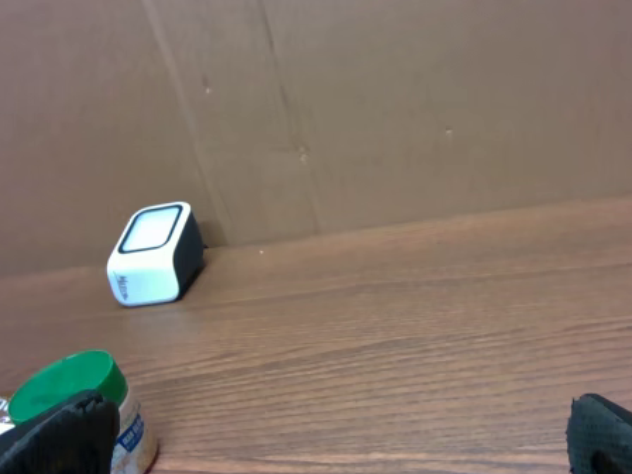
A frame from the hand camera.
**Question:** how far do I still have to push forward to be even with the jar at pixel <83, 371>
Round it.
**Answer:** 17 cm

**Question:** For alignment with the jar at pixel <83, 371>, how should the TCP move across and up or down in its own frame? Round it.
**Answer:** Left: 18 cm and down: 13 cm

